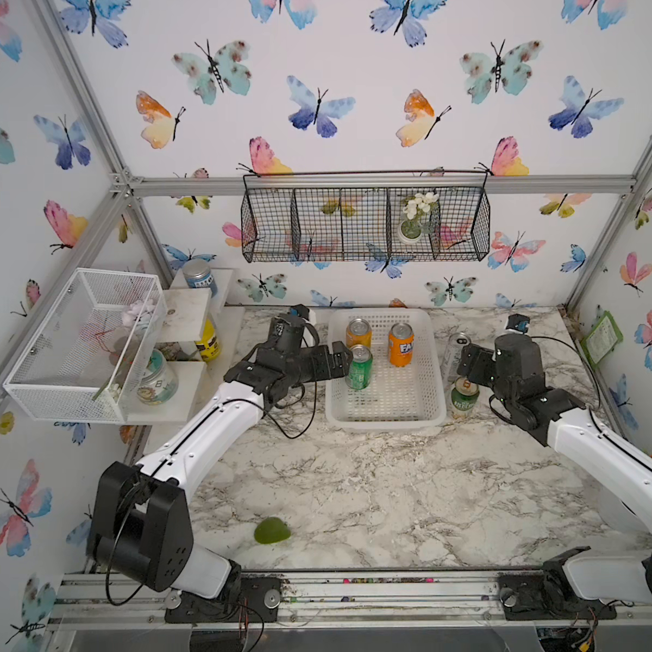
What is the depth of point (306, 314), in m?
0.782
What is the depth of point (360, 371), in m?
0.983
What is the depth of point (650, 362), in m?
0.944
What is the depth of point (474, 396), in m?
0.912
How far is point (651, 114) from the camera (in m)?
0.865
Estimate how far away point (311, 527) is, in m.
0.840
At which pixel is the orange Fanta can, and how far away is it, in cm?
(401, 335), 101.6 cm
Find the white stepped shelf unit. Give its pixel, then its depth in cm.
(218, 307), 102.1 cm
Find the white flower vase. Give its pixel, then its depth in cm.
(419, 210), 90.9 cm
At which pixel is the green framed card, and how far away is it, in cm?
(606, 334), 110.3 cm
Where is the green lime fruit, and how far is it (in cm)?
(275, 527), 82.1 cm
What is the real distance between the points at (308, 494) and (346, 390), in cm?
27.4
